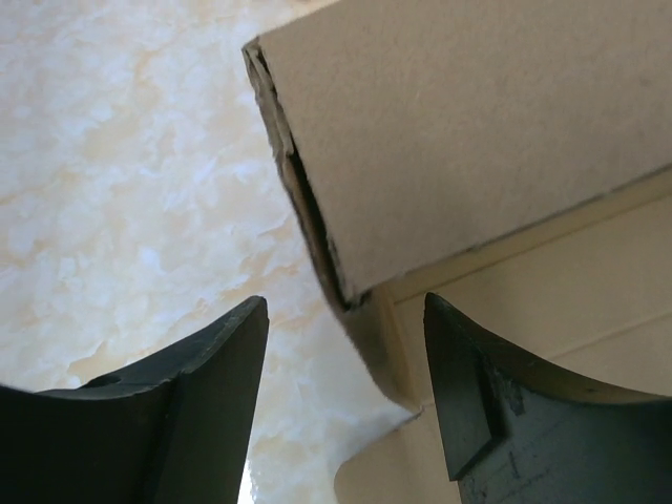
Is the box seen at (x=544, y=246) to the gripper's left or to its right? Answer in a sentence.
That's right.

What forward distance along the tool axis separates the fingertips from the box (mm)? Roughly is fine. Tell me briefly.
72 mm more.

